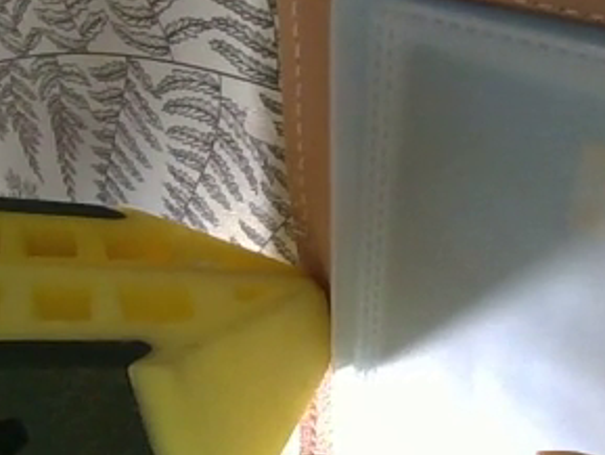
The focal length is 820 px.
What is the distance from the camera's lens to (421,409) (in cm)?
11.7

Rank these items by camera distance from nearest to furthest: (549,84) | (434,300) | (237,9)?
(549,84)
(434,300)
(237,9)

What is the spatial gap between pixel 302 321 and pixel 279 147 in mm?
28

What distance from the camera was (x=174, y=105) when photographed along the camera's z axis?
147mm

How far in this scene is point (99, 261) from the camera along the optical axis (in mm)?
126

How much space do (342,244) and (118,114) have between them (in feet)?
0.215

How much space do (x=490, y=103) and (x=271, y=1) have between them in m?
0.047

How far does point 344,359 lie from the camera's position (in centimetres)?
12.4

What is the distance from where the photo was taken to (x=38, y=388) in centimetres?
9.8

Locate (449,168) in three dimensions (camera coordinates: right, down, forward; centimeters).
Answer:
(1.7, -0.7, 9.4)

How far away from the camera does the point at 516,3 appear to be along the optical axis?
3.49 inches

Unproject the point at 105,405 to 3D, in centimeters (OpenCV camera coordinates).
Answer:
(-2.3, 2.1, 10.1)

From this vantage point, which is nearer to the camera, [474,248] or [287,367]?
[474,248]

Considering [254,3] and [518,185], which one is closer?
[518,185]

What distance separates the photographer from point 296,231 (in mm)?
137

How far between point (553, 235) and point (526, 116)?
14 mm

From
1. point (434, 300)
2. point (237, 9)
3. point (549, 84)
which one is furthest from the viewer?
point (237, 9)

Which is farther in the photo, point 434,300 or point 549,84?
point 434,300

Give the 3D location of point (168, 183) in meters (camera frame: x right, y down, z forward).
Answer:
(-0.024, -0.008, 0.158)

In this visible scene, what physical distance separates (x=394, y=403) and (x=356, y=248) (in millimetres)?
25

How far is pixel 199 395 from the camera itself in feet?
0.349

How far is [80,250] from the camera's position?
128mm

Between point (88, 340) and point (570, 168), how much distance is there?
0.200 ft
